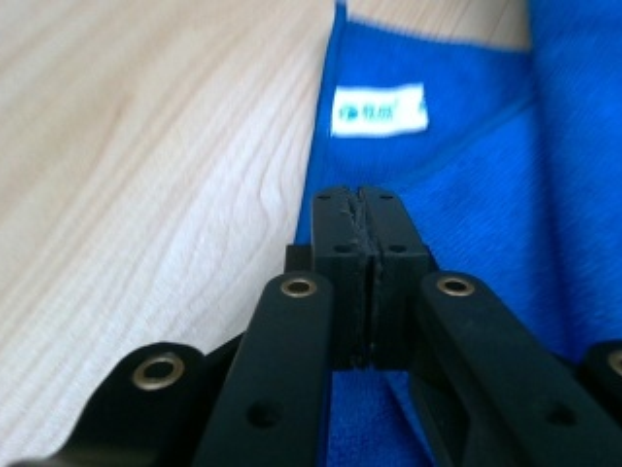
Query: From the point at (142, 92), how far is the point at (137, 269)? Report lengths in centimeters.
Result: I get 7.6 centimeters.
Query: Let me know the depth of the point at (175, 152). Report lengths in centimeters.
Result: Roughly 15.7 centimeters.
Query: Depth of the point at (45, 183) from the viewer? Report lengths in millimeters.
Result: Approximately 154 millimeters.
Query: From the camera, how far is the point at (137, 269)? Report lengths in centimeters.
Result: That's 13.9 centimeters.
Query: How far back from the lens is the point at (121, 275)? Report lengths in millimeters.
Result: 138 millimeters or so.
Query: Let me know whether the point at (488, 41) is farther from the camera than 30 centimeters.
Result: no
